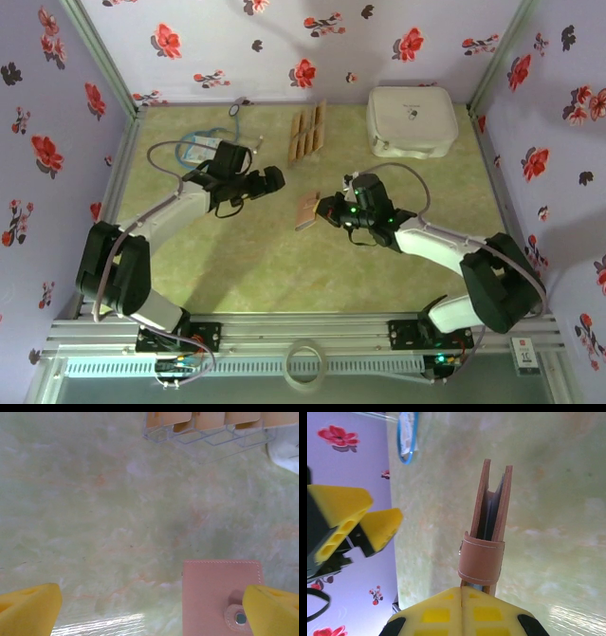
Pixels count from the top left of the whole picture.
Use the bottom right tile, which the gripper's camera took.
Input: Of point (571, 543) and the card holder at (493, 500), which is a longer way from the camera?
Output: Point (571, 543) is further.
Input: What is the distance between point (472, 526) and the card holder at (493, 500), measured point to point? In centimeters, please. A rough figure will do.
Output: Just about 2 centimeters.
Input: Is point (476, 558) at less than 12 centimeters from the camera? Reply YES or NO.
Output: YES
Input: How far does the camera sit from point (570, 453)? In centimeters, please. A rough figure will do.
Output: Roughly 15 centimeters.
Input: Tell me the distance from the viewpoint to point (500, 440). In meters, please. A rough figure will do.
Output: Its depth is about 0.21 meters.
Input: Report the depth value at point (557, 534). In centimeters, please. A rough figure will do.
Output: Estimated at 16 centimeters.
